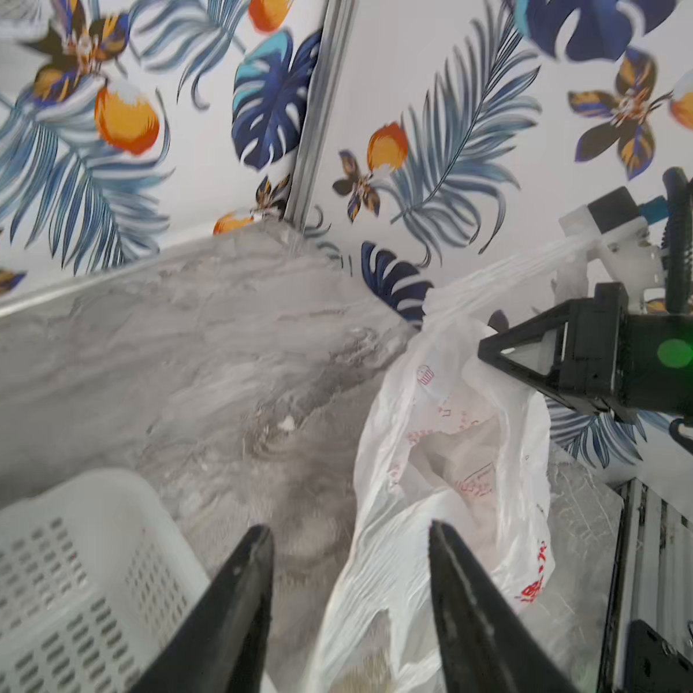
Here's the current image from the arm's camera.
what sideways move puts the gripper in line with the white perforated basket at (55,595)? left 22.9 cm
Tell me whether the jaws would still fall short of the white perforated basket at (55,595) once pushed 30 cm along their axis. no
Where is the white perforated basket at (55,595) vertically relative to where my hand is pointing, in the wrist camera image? down 22.0 cm
